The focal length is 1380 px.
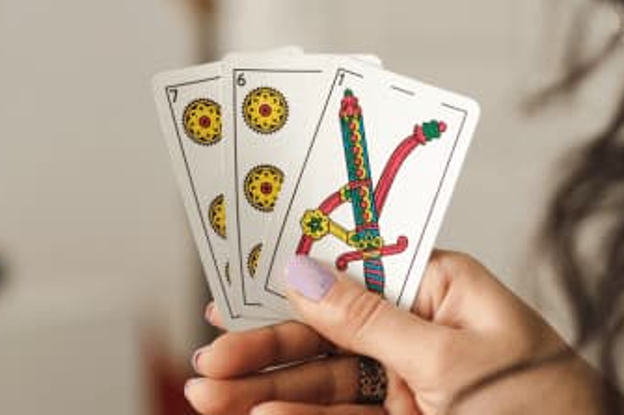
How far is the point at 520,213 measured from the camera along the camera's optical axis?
329cm

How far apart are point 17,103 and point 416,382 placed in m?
2.30

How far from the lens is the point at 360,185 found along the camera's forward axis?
38.2 inches

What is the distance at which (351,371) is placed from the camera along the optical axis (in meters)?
1.00

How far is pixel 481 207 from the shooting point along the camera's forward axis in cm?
332

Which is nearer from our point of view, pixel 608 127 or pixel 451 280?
pixel 608 127

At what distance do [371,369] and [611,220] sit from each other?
0.37 metres

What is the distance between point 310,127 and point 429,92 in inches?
3.6

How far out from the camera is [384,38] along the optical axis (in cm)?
349

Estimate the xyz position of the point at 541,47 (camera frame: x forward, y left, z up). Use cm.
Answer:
(309, -51, 35)

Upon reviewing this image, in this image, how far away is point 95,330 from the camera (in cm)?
259

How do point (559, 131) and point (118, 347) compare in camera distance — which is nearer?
point (118, 347)

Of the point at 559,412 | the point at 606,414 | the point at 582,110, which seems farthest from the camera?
the point at 582,110

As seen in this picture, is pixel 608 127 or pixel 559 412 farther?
pixel 559 412

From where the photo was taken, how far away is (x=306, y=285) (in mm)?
938

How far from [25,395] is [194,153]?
1552 mm

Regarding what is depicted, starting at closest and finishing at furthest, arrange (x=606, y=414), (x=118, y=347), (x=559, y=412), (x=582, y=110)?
1. (x=606, y=414)
2. (x=559, y=412)
3. (x=118, y=347)
4. (x=582, y=110)

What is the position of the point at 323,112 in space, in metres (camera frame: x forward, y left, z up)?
(0.97, -0.01, 0.07)

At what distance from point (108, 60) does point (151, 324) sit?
0.66 m

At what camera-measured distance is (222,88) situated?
0.98 meters

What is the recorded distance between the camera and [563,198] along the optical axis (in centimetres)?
66

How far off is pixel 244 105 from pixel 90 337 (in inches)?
65.8

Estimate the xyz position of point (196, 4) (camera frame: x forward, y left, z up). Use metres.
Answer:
(3.29, 0.28, 0.48)
